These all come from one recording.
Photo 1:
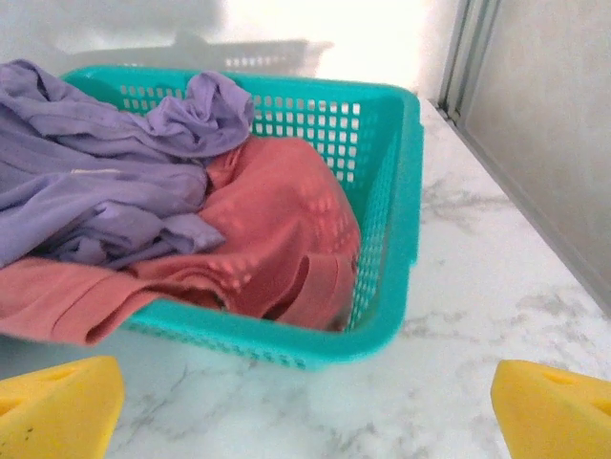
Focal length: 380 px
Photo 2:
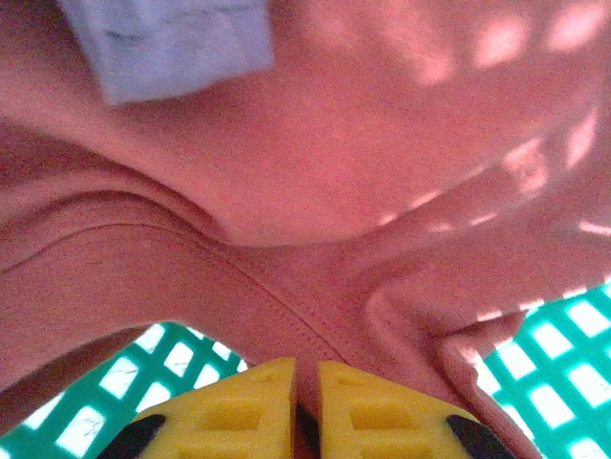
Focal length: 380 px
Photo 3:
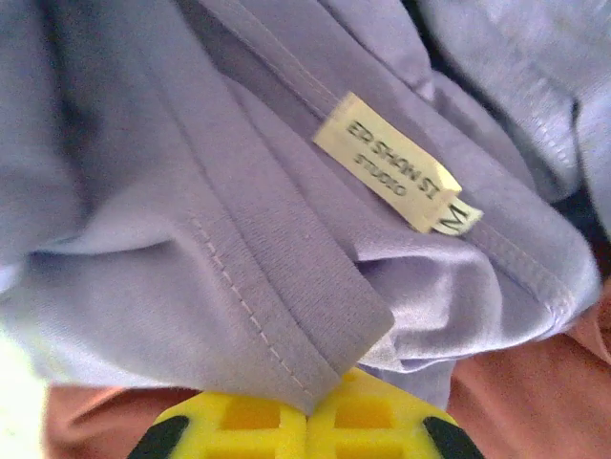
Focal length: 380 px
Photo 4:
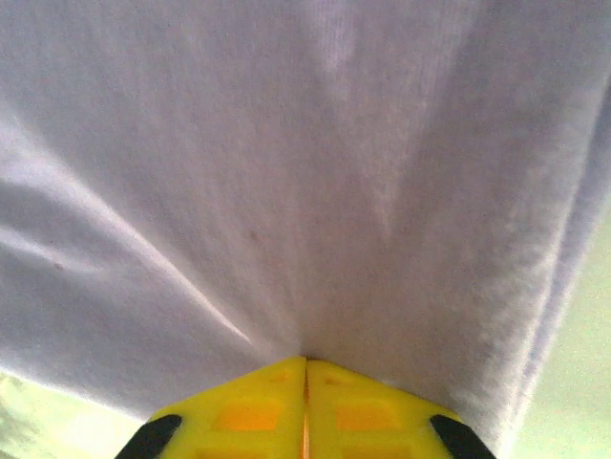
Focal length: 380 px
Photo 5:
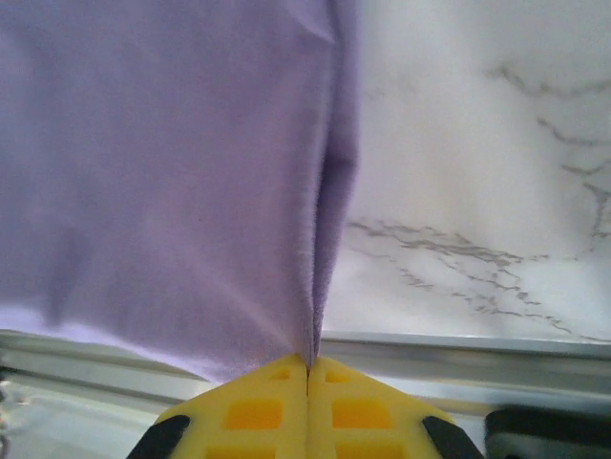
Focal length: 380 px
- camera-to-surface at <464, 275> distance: 118 mm
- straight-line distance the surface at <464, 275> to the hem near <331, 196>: 49 mm
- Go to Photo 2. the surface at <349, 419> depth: 64 mm
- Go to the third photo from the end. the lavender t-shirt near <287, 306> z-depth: 72 mm
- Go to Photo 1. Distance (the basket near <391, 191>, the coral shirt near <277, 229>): 89 mm
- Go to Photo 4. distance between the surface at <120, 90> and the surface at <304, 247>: 59 mm
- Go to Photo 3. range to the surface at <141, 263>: 78 mm
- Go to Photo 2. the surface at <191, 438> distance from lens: 59 mm
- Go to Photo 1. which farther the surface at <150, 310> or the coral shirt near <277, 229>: the coral shirt near <277, 229>
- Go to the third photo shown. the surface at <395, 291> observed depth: 93 mm
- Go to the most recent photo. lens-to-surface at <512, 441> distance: 137 mm
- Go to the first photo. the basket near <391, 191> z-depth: 248 mm
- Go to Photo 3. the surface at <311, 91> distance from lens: 96 mm
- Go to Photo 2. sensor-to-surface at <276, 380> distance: 78 mm
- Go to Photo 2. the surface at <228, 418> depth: 72 mm
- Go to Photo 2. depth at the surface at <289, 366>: 86 mm
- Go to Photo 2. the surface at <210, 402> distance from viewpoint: 70 mm
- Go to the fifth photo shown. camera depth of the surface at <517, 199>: 102 mm
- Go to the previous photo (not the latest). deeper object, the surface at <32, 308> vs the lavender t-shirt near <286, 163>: the surface at <32, 308>
